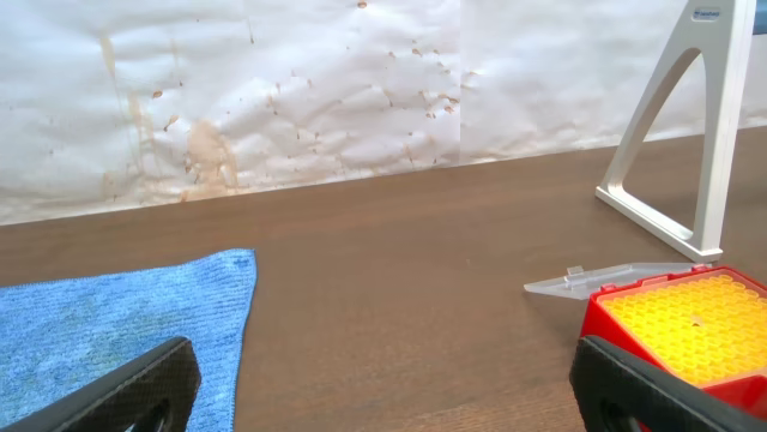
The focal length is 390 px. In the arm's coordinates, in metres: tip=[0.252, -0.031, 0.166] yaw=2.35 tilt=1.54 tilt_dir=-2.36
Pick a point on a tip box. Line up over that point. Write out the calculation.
Tip box: pixel (687, 318)
Spot straight below the gripper: below the picture
Gap right in the picture ≈ 0.195 m
Gap up in the picture ≈ 0.139 m
Picture right, in the arm's axes = (cos(yaw), sin(yaw)) = (cos(2.35), sin(2.35)) = (-0.703, 0.711)
Picture up, in the arm's axes = (-sin(yaw), cos(yaw)) = (-0.711, -0.703)
Move = gap right × picture right + gap up × picture up = 0.195 × (-0.703, 0.711) + 0.139 × (-0.711, -0.703) = (-0.236, 0.041) m
Target = tip + move = (0.252, -0.031) + (-0.236, 0.041) = (0.016, 0.010) m
Distance to move = √((-0.236)² + 0.041²) = 0.240 m
Lined up before moving (within 0.02 m)? 0.240 ≥ 0.02, so no
